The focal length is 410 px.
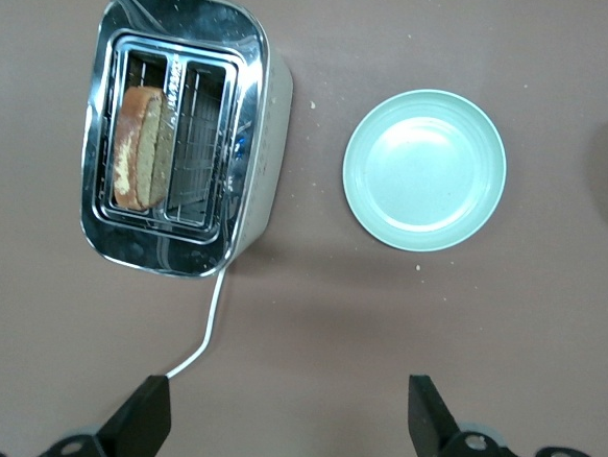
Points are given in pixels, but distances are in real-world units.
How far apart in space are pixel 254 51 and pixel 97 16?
12.48 inches

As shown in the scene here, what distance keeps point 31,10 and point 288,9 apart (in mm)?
333

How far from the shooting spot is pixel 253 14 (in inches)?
19.87

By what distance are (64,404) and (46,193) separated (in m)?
0.327

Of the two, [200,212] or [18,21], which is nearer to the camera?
[200,212]

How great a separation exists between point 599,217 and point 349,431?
451 mm

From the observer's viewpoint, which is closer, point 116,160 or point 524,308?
point 116,160

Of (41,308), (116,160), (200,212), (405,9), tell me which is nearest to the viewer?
(116,160)

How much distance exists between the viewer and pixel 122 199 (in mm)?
334

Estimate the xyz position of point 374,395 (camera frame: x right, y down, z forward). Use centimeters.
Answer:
(10.3, 24.2, 57.7)

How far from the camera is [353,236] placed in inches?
21.24

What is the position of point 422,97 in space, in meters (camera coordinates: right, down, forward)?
(0.144, -0.158, 0.484)

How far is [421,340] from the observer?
1.822ft

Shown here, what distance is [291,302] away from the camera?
0.564 meters

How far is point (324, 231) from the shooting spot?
21.34 inches

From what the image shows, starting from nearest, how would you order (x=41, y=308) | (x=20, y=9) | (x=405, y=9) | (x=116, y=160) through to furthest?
(x=116, y=160), (x=405, y=9), (x=20, y=9), (x=41, y=308)

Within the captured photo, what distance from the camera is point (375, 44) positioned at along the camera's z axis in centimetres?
49.6

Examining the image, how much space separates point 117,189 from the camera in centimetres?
32.7

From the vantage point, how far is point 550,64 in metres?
0.480

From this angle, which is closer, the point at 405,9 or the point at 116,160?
the point at 116,160

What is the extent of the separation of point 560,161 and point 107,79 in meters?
0.516

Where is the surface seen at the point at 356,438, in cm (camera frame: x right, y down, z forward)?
(7.8, 31.2, 59.2)

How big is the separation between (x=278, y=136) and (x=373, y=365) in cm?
34.3
